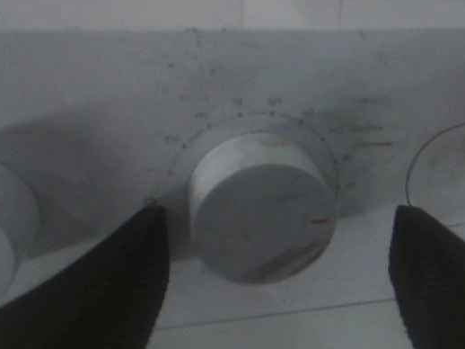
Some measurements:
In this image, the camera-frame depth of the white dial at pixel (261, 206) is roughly 10.9 cm.
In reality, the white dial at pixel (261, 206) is 3.7 cm wide.
